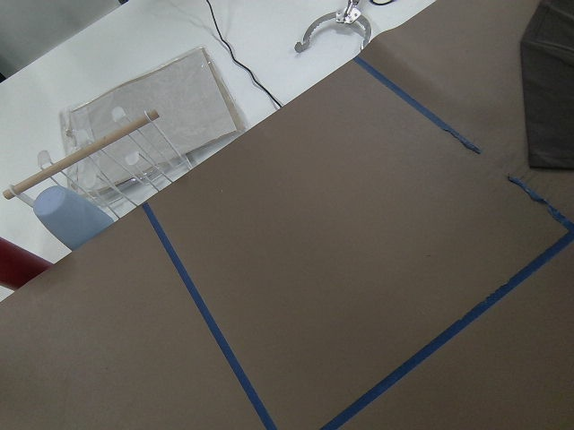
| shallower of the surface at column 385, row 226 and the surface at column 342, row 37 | the surface at column 385, row 226 |
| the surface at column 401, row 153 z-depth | 56.6 centimeters |
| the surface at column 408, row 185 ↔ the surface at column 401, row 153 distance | 5.2 centimeters |
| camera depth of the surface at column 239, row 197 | 59.4 centimeters |
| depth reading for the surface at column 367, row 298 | 48.8 centimeters |
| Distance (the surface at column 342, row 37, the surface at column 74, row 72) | 62.8 centimeters |
